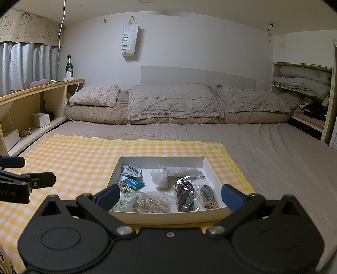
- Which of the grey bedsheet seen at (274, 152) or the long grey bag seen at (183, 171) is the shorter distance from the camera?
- the long grey bag
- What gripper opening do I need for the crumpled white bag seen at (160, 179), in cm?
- 4.9 cm
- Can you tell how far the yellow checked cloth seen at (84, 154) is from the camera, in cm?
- 64.9 cm
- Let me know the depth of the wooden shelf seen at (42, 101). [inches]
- 36.8 in
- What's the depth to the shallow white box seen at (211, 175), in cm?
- 50.3 cm
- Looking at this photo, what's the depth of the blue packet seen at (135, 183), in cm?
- 47.1 cm
